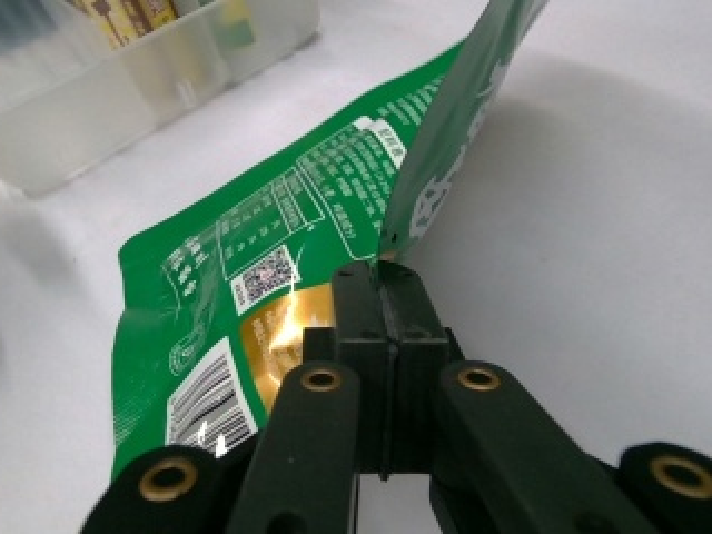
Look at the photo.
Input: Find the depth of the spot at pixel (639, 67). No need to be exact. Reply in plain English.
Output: The estimated depth of the spot at pixel (639, 67) from the camera is 246 millimetres.
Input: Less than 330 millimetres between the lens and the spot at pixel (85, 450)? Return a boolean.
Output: true
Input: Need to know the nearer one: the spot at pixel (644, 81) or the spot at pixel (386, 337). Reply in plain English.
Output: Measured from the camera, the closer of the spot at pixel (644, 81) and the spot at pixel (386, 337) is the spot at pixel (386, 337).
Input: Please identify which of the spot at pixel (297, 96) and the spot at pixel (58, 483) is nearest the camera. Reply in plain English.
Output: Of the spot at pixel (58, 483) and the spot at pixel (297, 96), the one nearer the lens is the spot at pixel (58, 483).
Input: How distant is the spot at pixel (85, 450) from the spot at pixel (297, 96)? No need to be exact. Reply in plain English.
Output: The real-world distance between the spot at pixel (297, 96) and the spot at pixel (85, 450) is approximately 207 millimetres.
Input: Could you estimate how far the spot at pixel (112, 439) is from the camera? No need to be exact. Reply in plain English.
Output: The depth of the spot at pixel (112, 439) is 157 millimetres.
